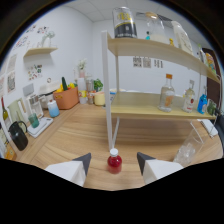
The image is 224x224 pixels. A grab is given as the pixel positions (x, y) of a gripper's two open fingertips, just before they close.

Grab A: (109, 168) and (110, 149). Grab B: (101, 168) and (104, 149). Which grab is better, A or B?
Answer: A

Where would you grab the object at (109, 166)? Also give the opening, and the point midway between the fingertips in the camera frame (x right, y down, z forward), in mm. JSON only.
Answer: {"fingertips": [[105, 158], [124, 160]], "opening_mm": 44, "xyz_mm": [6, 112, 186]}

